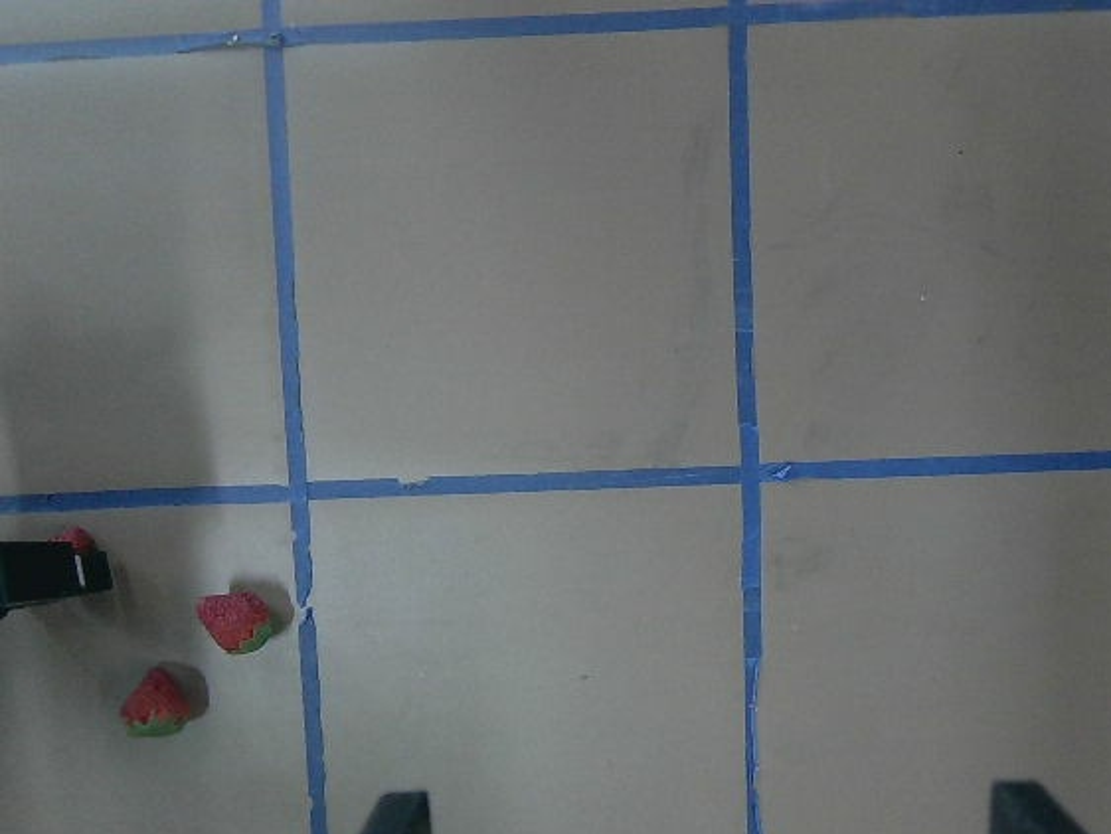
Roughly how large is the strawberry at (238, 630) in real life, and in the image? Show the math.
Real size ≈ 3.1 cm
Opposite edges: (228, 596), (245, 653)
Apparent size = √((245 − 228)² + (653 − 596)²) = 59 px
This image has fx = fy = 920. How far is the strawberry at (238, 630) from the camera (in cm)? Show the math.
Distance from the camera = focal length × real size / apparent size = 920 × 3.1 / 59 = 48.3 cm
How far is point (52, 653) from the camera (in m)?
0.51
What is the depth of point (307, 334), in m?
0.49
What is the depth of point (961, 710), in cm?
50.2
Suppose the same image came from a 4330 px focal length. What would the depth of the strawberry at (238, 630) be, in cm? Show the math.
Distance from the camera = focal length × real size / apparent size = 4330 × 3.1 / 59 = 227.5 cm
